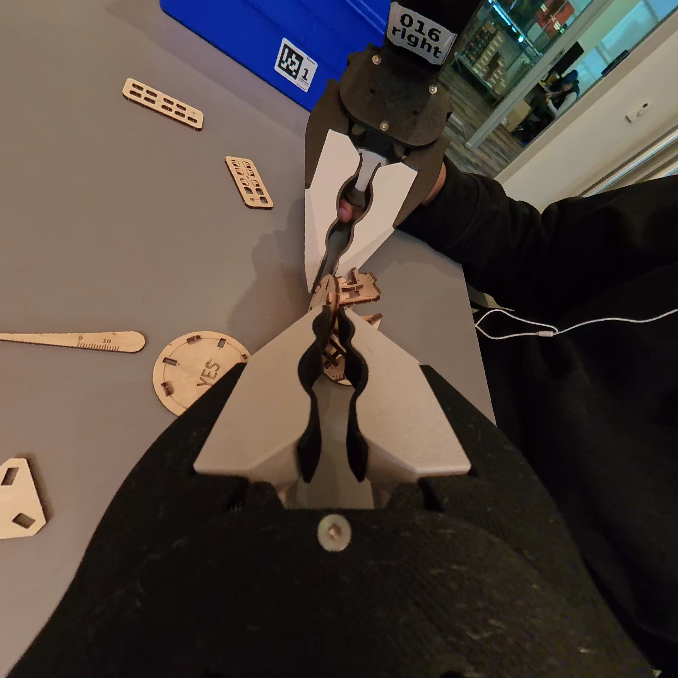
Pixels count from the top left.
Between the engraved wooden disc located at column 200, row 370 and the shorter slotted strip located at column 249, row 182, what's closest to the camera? engraved wooden disc
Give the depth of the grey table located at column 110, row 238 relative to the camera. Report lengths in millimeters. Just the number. 166
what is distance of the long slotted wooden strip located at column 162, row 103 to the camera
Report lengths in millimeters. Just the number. 228
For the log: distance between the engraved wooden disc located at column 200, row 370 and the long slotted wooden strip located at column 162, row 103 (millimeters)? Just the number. 227
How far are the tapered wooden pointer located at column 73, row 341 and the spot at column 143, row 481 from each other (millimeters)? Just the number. 114
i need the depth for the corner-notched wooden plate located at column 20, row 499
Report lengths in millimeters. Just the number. 106
